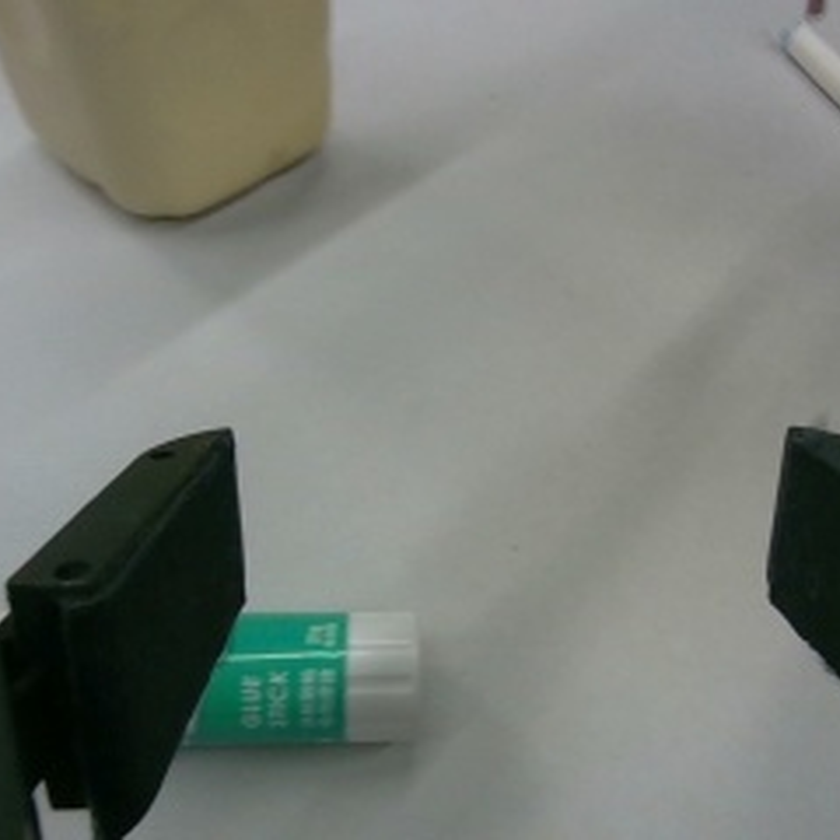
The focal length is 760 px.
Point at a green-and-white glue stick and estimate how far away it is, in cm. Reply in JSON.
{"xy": [316, 670], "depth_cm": 14.4}
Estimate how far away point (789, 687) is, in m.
0.175
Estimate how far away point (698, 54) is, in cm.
33.9
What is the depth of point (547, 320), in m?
0.236
